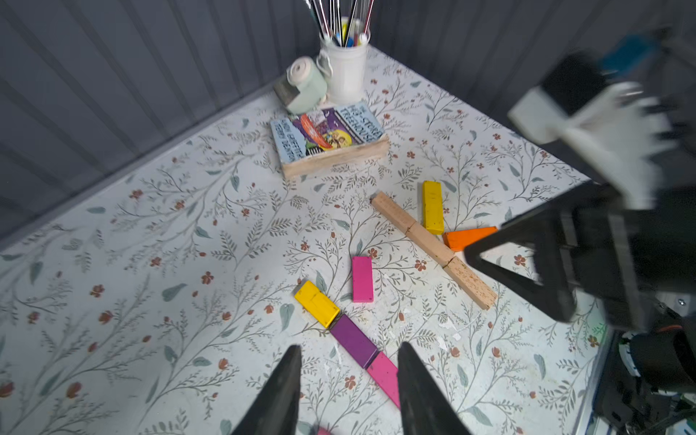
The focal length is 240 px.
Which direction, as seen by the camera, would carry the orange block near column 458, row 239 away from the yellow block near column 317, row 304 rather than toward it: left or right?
right

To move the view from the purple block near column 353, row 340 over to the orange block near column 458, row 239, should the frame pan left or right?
right

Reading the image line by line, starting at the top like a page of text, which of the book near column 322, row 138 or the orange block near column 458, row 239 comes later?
the orange block

